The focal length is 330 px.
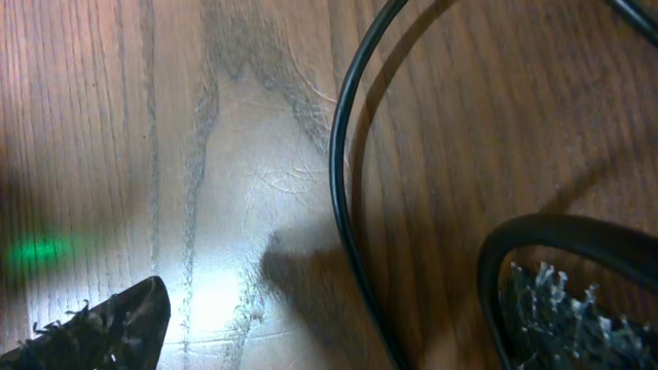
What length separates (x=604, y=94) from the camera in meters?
0.093

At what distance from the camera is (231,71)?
0.423 feet

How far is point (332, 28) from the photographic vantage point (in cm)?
11.8

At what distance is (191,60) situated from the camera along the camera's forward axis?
135 mm

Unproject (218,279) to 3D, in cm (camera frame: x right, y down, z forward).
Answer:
(-4.1, 3.6, 12.6)

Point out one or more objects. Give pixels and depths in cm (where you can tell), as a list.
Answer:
- bare desk (154, 123): 13.9 cm
- cables (337, 175)

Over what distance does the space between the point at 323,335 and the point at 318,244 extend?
31 millimetres

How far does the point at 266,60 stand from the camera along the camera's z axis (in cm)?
12.5

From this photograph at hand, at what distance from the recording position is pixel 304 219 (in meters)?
0.117

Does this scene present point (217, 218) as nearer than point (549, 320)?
No

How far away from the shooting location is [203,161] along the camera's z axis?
13.1 centimetres

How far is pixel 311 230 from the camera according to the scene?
11.6 centimetres

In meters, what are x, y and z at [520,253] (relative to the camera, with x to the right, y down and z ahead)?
(0.057, 0.020, 0.097)

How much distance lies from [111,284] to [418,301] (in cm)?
12.6

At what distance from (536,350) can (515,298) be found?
13 millimetres

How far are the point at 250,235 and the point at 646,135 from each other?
0.406 ft

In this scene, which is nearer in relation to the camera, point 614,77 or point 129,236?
point 614,77

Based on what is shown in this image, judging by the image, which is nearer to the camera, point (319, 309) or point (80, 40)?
point (319, 309)
